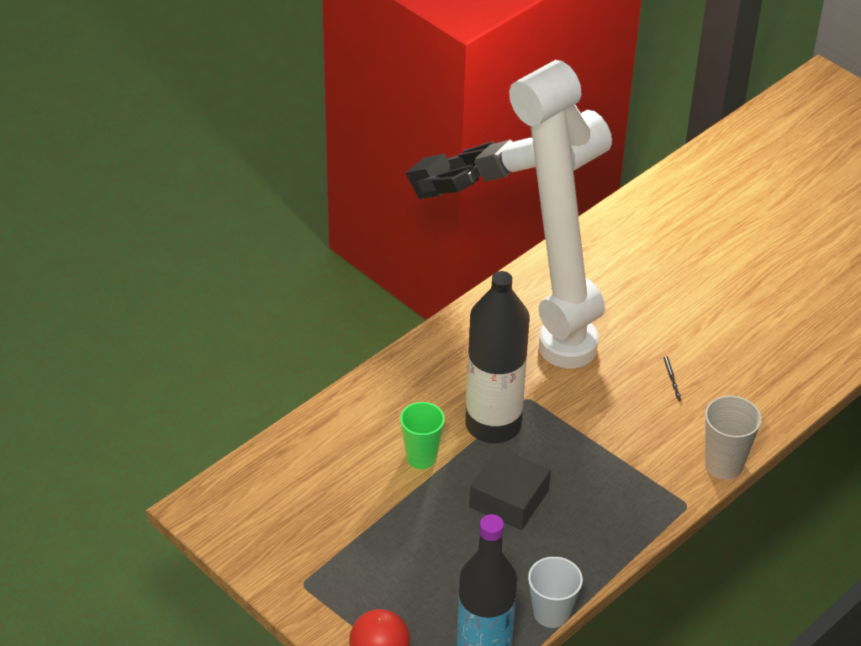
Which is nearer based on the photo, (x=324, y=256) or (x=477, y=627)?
(x=477, y=627)

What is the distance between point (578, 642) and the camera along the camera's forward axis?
3630 millimetres

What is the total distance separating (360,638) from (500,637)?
0.194 meters

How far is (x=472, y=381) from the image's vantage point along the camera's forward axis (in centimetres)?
290.2

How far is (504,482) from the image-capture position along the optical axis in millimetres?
2854

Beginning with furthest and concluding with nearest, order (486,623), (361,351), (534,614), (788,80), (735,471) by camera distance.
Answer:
1. (361,351)
2. (788,80)
3. (735,471)
4. (534,614)
5. (486,623)

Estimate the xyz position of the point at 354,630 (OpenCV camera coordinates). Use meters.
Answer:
(-0.104, 0.421, 2.649)

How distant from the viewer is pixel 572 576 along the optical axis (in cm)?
272.2

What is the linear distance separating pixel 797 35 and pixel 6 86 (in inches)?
79.05

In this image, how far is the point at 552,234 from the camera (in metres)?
2.948

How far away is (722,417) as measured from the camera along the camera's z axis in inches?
115.12

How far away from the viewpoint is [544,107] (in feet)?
9.169

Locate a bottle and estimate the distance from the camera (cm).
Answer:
(487, 591), 252.9 cm

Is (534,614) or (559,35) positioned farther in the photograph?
(559,35)

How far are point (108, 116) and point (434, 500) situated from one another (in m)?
2.111

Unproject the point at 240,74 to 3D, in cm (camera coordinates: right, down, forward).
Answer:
(-47.5, -62.0, 481.8)

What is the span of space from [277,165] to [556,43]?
0.983 metres

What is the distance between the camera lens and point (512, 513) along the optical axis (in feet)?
9.313
